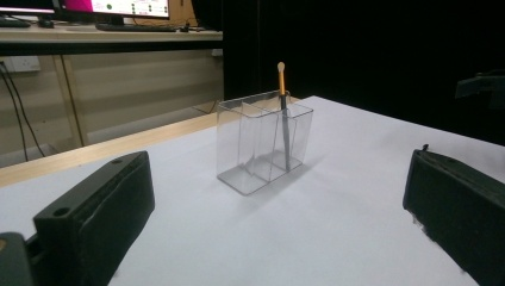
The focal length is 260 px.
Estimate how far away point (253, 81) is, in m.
1.550
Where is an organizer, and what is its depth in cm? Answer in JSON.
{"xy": [262, 131], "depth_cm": 28.3}
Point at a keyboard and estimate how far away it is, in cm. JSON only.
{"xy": [166, 29], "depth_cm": 158.1}
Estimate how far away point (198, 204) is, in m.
0.290
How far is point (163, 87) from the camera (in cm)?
164.2
